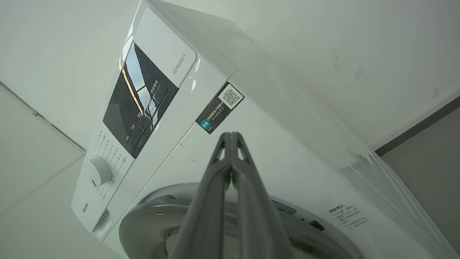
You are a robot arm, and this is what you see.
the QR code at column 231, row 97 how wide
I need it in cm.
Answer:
2.1 centimetres, roughly.
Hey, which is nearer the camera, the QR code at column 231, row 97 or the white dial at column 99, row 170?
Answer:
The QR code, it seems.
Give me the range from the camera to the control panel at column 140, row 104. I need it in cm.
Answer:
Around 23.5 centimetres.
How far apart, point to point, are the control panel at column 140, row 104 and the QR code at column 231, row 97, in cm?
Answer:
Around 12.7 centimetres.
